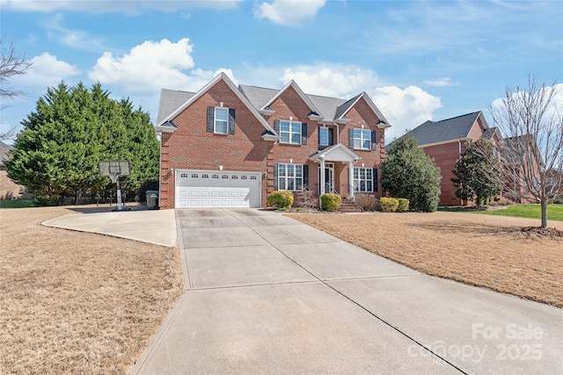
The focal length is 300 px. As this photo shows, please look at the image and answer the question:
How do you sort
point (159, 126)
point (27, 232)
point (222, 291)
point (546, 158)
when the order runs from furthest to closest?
point (159, 126), point (546, 158), point (27, 232), point (222, 291)

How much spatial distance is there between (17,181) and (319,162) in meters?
21.3

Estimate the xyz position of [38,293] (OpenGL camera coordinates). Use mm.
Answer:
(-3762, -1646, -4652)

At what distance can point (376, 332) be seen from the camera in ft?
12.1

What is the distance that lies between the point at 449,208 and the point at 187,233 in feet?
72.6

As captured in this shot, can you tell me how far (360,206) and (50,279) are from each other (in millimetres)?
17145

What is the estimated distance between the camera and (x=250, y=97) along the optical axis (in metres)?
21.9

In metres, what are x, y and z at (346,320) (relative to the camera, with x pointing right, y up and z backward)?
(0.86, -1.78, -4.00)

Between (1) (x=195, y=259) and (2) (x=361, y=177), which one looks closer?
(1) (x=195, y=259)

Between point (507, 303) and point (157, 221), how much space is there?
432 inches

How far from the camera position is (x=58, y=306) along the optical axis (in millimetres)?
4211

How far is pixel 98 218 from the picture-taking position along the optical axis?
12766 millimetres

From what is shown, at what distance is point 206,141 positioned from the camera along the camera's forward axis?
1781 cm

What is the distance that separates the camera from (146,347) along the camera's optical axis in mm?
3283

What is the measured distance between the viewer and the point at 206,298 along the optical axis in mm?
4773

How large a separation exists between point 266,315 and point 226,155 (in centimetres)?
1473

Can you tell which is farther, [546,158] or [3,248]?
[546,158]

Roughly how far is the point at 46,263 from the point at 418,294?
7.20 meters

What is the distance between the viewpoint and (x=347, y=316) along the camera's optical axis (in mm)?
4148

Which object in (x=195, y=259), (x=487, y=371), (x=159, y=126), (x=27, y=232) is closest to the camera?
(x=487, y=371)

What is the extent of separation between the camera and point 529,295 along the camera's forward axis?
501 centimetres

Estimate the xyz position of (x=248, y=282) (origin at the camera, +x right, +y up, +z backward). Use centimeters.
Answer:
(-61, -175, -555)

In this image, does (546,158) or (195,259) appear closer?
(195,259)
